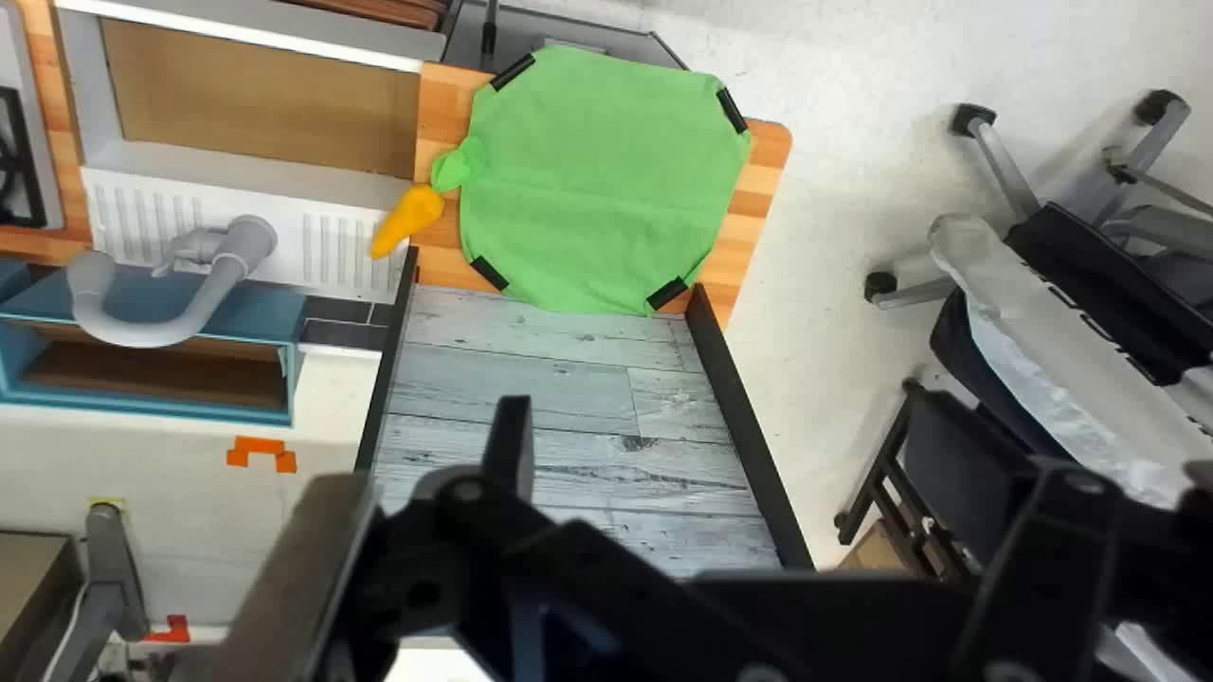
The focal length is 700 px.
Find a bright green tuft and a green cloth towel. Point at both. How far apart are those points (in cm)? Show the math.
Bright green tuft: pixel (454, 169), depth ~ 73.8 cm
Green cloth towel: pixel (606, 180), depth ~ 76.0 cm
Gap across the image ~ 16.2 cm
Depth gap = 76.0 - 73.8 = 2.2 cm
Distance = sqrt(gap across the image**2 + depth gap**2) = sqrt(16.2**2 + 2.2**2) = 16.3 cm
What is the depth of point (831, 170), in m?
1.357
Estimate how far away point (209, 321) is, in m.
0.683
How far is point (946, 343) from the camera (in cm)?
108.4
